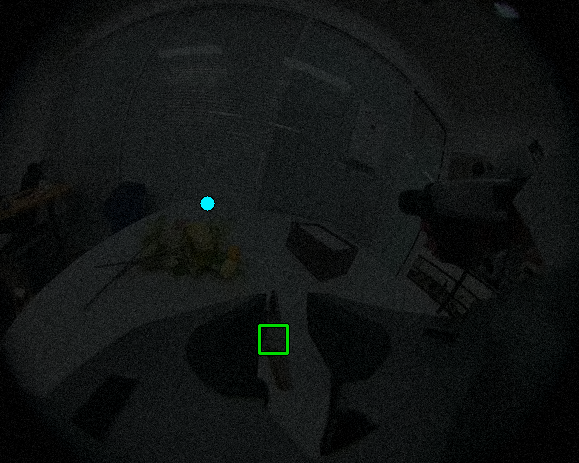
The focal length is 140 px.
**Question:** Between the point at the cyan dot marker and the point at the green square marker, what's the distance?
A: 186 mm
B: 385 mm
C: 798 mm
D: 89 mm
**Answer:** C

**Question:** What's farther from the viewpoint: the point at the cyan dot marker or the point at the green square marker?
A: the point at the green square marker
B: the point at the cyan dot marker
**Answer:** B

